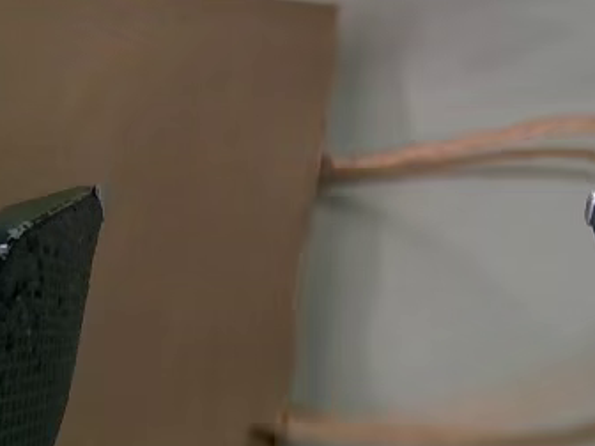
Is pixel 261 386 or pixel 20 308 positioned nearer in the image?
pixel 20 308

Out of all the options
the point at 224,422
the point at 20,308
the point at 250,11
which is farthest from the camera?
the point at 250,11

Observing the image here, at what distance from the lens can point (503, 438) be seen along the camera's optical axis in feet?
0.518

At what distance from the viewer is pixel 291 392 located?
0.176 metres

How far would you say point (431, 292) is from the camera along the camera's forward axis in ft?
0.593

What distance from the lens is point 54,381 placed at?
82 mm

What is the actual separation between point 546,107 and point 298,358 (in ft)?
0.330

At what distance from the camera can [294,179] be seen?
19.6 centimetres

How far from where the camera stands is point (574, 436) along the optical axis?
15.3cm

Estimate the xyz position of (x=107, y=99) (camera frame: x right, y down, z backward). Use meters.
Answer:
(-0.058, -0.038, -0.208)

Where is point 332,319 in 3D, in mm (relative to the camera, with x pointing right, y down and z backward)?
(9, 25, -183)

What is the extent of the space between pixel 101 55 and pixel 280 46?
57 mm

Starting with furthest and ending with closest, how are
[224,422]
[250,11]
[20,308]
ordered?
[250,11]
[224,422]
[20,308]

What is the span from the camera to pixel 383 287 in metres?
0.185

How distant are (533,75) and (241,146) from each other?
0.296 ft

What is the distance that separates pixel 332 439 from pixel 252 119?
92mm

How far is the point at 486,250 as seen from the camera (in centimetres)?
18.3

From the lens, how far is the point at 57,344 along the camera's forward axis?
8.3cm

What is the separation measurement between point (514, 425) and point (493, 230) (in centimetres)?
5.0

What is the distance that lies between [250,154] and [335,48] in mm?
61

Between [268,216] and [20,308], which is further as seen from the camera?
[268,216]

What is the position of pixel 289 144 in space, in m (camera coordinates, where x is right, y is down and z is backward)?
(-0.002, -0.023, -0.202)

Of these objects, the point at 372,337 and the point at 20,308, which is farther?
the point at 372,337
